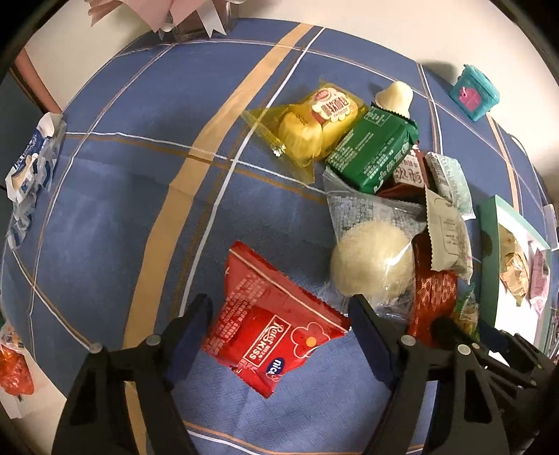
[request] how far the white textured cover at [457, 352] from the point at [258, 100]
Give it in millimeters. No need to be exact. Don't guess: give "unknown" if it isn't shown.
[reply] unknown
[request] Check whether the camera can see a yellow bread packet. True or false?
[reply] true
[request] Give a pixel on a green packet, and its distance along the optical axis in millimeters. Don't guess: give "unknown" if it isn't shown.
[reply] [374, 150], 134 mm
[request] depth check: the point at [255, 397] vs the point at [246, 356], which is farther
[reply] The point at [255, 397].
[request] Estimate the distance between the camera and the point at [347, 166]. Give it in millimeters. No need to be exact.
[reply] Its depth is about 144 mm.
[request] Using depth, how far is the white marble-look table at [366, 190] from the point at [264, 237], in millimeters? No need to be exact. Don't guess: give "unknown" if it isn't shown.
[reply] unknown
